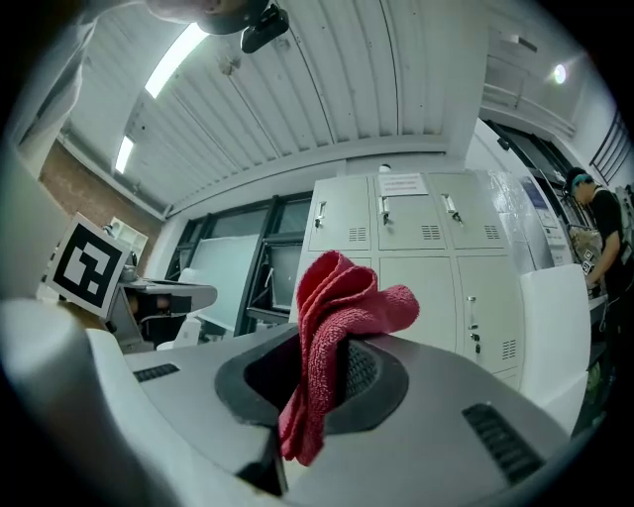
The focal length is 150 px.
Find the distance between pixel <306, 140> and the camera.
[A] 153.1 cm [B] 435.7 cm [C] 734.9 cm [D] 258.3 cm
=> [A]
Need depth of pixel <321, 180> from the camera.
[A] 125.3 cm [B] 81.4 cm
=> [B]
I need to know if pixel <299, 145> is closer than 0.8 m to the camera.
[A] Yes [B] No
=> [B]
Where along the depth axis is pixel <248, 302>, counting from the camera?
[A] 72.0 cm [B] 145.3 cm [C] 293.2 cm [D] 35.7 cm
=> [B]
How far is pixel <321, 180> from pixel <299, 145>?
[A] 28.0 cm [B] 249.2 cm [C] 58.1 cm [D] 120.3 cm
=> [D]
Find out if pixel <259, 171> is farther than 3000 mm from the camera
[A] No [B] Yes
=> [A]
